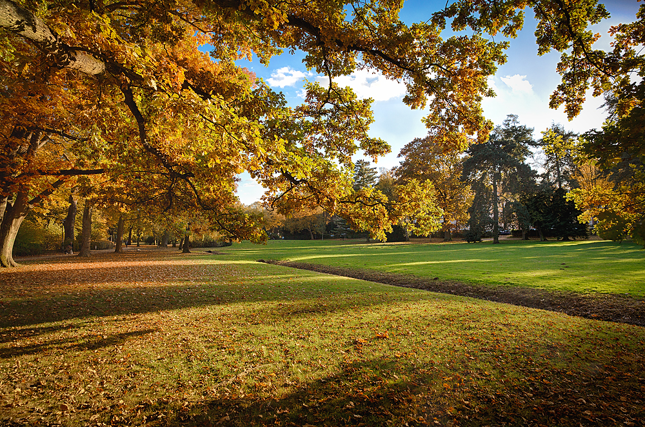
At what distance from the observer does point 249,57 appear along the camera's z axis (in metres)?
8.03

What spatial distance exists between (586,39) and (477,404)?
21.2 feet

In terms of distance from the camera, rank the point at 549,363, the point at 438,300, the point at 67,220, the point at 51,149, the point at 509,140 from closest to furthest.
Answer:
the point at 549,363 → the point at 438,300 → the point at 51,149 → the point at 67,220 → the point at 509,140

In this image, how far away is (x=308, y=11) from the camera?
5.12 metres

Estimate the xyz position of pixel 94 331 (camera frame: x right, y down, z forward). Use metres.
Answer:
(-4.60, 2.38, 5.50)

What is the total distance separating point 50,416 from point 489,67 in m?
8.41

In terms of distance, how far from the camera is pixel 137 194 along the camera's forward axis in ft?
32.9

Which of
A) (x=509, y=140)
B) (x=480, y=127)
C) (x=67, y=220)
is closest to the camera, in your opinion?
(x=480, y=127)

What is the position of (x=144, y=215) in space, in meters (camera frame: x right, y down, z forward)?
(-7.72, 0.10, 11.80)

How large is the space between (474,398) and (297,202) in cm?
413

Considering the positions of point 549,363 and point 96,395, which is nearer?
point 96,395

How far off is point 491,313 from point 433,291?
135 inches

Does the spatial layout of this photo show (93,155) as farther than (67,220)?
No

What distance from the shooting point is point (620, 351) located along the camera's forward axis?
4914mm

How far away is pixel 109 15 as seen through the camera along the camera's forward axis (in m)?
5.38

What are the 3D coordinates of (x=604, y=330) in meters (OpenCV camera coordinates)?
(6.24, 2.60, 6.04)

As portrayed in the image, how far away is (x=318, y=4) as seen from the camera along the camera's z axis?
4980 mm

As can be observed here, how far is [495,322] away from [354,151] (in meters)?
5.40

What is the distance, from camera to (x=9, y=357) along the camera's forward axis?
4.26 m

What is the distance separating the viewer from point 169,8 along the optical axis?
4645 millimetres

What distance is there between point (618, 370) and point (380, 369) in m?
3.66

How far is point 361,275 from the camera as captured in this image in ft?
48.2

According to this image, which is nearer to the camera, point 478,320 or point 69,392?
point 69,392
